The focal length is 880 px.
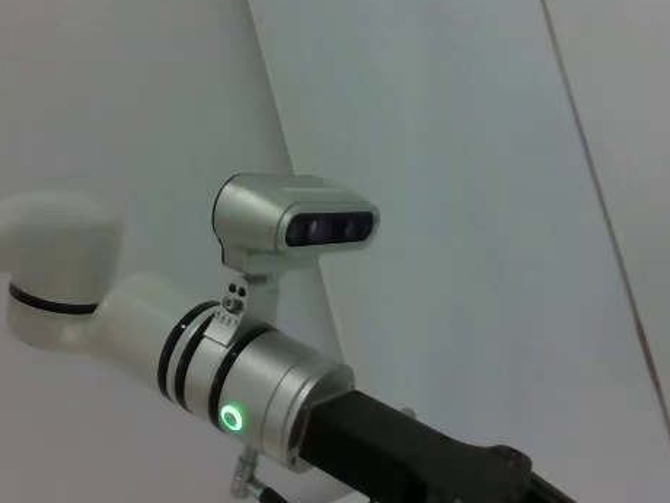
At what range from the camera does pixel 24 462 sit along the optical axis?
77.1 centimetres

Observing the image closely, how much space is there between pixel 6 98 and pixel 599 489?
1.935 feet

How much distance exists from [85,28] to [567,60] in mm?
454

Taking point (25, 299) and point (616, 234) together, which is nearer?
point (25, 299)

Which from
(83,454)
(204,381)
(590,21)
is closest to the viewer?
(204,381)

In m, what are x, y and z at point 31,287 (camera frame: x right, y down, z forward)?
(-0.159, 0.019, 0.460)

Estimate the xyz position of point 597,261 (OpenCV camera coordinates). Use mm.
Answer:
(183, 7, 625)

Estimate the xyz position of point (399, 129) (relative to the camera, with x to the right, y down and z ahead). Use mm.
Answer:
(57, -108, 773)

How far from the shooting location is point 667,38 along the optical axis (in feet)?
1.798

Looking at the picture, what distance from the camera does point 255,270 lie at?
1.446 ft

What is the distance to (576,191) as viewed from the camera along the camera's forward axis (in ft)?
2.062

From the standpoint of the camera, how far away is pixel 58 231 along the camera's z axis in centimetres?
45.5

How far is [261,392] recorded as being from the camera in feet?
1.378

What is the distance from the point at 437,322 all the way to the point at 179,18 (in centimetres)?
39.5

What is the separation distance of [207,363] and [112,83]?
476 mm

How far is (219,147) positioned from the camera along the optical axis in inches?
34.80

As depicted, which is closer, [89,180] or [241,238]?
[241,238]

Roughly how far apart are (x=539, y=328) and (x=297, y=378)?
0.316 m

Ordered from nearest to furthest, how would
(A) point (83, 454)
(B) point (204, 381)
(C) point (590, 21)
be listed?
(B) point (204, 381) → (C) point (590, 21) → (A) point (83, 454)

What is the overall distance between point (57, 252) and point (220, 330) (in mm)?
97

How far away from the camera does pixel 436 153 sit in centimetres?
73.9

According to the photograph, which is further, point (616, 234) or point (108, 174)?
point (108, 174)

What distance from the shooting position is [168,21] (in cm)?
86.7
